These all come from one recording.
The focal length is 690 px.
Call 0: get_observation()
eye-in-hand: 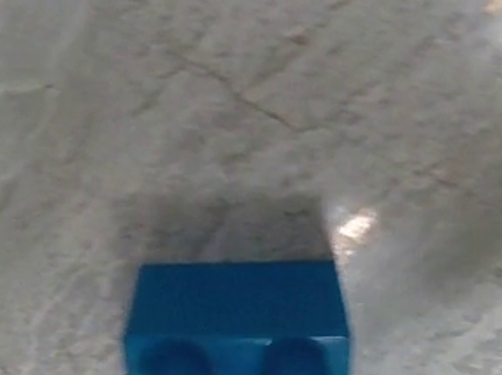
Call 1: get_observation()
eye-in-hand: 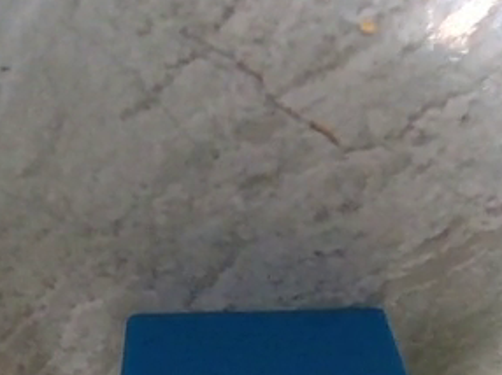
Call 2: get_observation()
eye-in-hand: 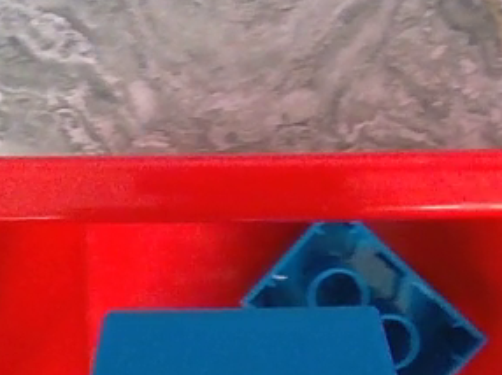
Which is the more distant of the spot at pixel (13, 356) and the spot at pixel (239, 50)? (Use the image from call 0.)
the spot at pixel (13, 356)
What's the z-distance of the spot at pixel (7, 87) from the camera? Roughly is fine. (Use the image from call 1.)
3 inches
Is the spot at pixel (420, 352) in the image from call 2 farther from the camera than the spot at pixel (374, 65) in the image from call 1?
yes
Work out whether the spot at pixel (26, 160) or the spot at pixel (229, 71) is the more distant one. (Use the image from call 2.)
the spot at pixel (229, 71)
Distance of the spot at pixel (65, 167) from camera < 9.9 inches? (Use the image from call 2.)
yes
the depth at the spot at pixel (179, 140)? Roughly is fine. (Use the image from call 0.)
4 inches
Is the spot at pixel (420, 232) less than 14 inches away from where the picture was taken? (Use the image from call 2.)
yes
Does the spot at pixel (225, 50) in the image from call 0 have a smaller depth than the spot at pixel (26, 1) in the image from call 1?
no
